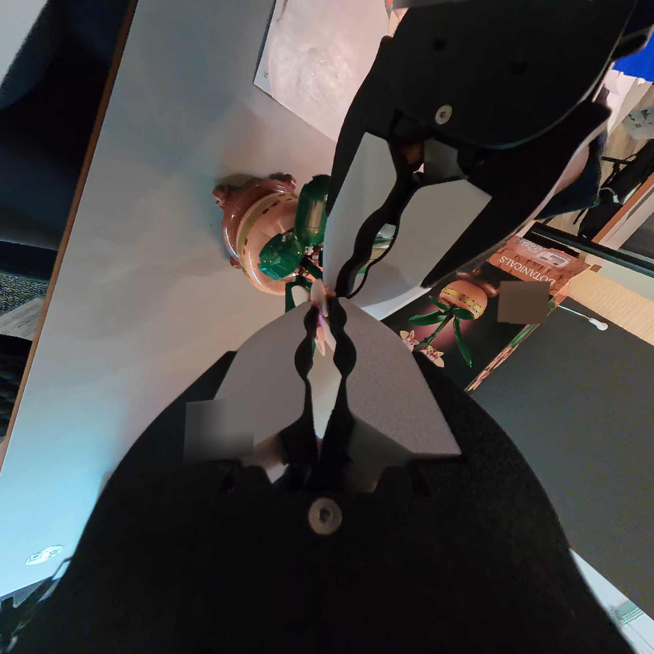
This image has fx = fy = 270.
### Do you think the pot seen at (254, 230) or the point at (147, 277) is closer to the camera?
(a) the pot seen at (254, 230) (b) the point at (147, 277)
(a) the pot seen at (254, 230)

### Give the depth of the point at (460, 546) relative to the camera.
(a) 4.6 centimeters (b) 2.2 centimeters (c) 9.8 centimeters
(a) 4.6 centimeters

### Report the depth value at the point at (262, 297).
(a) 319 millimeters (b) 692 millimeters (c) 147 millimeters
(a) 319 millimeters

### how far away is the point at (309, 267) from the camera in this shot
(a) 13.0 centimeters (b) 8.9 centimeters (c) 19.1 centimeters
(c) 19.1 centimeters

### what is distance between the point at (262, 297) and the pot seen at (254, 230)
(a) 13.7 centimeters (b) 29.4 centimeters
(a) 13.7 centimeters

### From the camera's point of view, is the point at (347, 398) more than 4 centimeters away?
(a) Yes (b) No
(a) Yes

